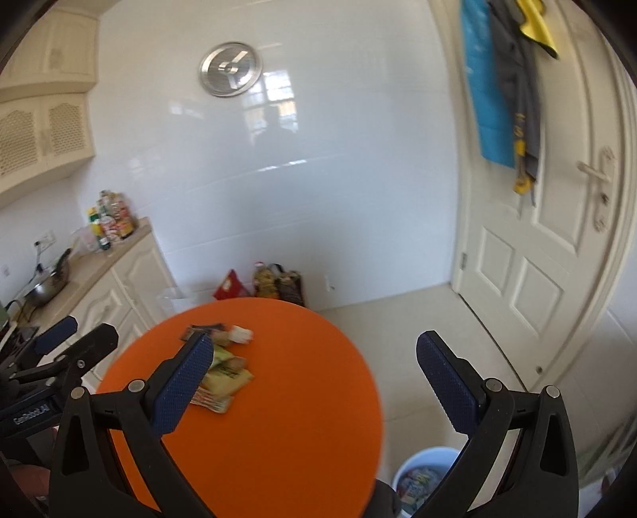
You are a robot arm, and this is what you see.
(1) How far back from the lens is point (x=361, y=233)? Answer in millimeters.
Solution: Roughly 1273 millimeters from the viewpoint.
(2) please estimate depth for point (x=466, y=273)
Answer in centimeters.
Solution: 125.9 centimeters, roughly.
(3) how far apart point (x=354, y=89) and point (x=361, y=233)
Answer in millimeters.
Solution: roughly 741 millimeters
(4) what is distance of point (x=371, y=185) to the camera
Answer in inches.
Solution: Depth: 45.2 inches.
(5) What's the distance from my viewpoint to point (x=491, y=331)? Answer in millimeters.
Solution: About 1036 millimeters from the camera.
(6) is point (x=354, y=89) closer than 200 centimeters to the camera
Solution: yes
